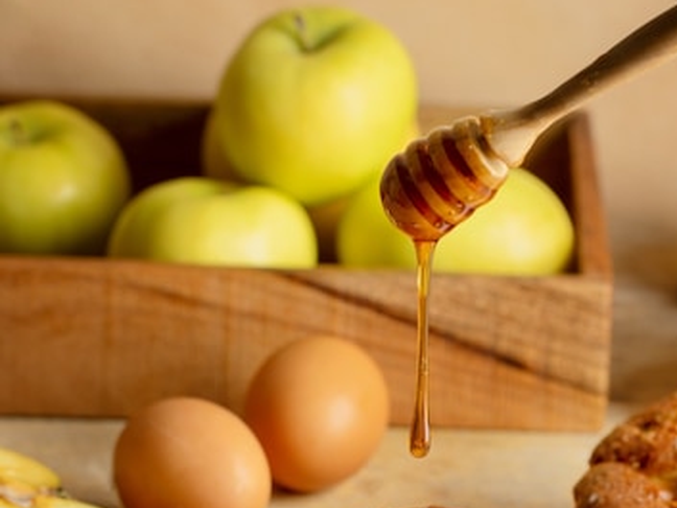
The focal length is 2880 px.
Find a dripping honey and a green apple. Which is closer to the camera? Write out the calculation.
Dripping honey: at (422, 351), depth ≈ 80.6 cm
Green apple: at (472, 242), depth ≈ 100.8 cm
Comparison: 80.6 < 100.8
Closer: dripping honey
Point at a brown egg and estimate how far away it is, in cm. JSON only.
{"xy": [317, 411], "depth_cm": 93.2}
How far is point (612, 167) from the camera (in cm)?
123.1
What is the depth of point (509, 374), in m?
1.01
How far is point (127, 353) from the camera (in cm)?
100.4
